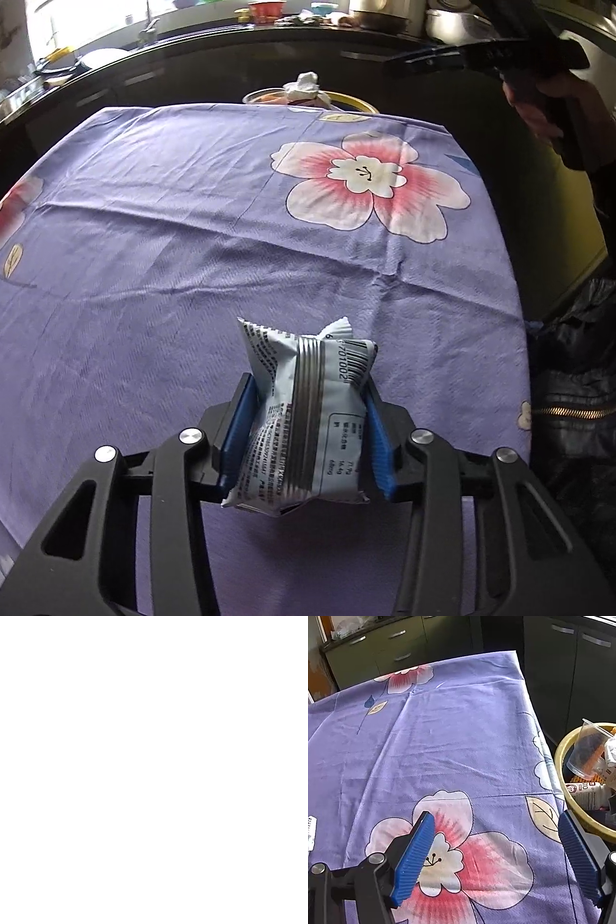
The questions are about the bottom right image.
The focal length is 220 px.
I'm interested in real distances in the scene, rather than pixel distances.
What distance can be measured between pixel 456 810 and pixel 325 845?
0.180 meters

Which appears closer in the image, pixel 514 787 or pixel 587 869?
pixel 587 869

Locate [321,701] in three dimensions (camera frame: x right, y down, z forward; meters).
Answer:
(-0.406, -0.183, 0.494)

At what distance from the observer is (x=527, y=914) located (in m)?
0.144

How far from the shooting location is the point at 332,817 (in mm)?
252

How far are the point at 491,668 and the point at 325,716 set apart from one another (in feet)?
1.403

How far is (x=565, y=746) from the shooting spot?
1.017 feet

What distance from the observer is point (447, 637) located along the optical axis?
1.596 metres

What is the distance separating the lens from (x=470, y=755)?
0.900ft

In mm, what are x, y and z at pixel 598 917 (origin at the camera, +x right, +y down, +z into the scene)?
(101, 119, 115)

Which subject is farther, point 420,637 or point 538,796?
point 420,637

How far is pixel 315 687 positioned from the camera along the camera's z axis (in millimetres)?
1186

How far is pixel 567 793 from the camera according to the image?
0.254m

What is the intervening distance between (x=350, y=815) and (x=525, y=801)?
0.215 meters

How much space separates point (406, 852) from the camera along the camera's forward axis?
0.087 m

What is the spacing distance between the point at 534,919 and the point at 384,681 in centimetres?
52.7

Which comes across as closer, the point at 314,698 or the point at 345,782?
the point at 345,782

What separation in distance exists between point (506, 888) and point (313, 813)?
0.281 m

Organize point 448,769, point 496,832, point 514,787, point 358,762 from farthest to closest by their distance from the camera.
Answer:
point 358,762
point 448,769
point 514,787
point 496,832

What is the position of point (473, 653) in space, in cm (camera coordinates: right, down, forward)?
(7.7, -101.8, 171.4)

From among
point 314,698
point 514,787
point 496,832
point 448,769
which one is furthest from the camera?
point 314,698

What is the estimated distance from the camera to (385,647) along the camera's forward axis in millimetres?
1513

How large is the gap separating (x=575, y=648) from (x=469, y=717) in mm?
640
